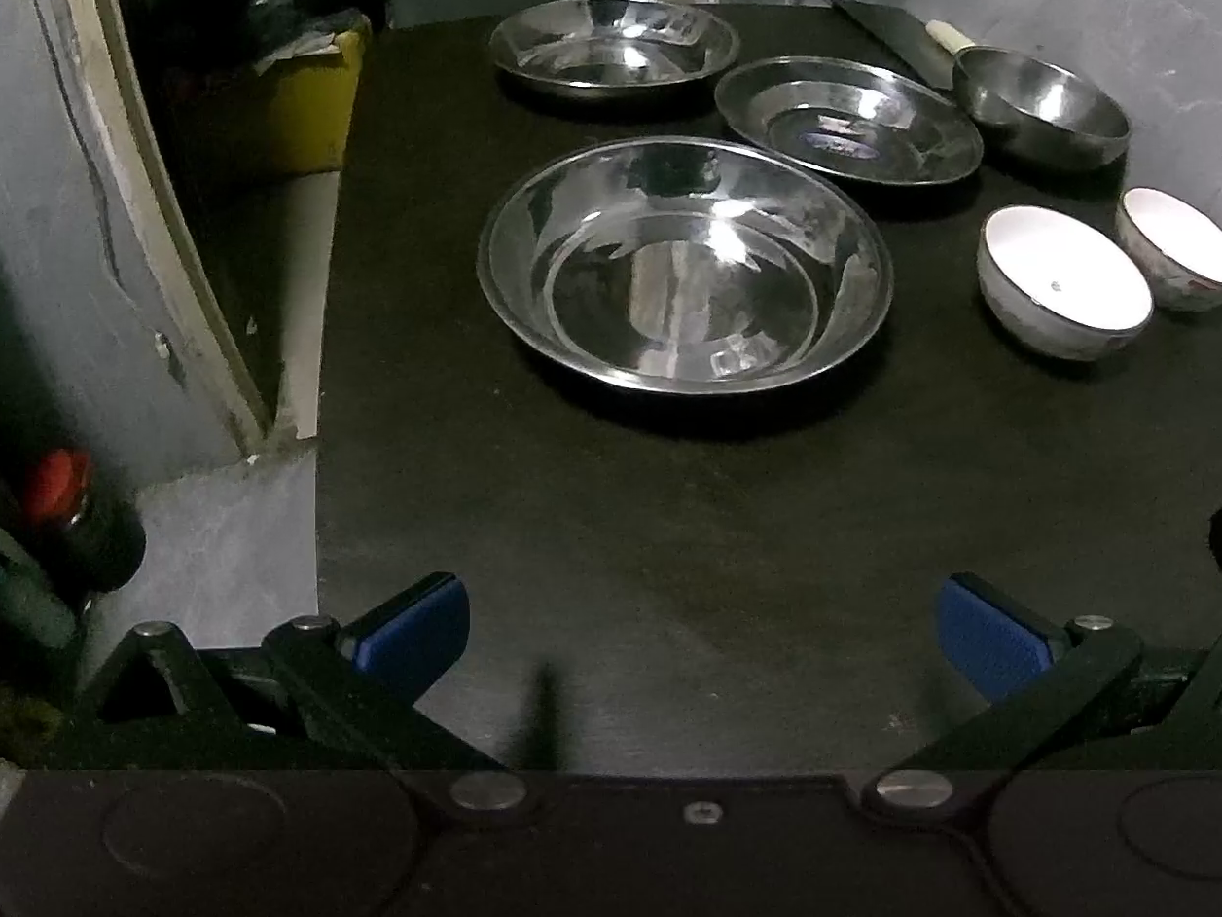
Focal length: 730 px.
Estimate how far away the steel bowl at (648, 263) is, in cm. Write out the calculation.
Physical size ≈ 16.1 cm
Edge pixels: (477, 266), (890, 266)
Size in the image = 890 - 477 = 413 px
Distance = focal length × physical size / size in the image = 730 × 16.1 / 413 = 28.5 cm
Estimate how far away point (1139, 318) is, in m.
0.28
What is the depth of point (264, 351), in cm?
110.7
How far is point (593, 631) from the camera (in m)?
0.21
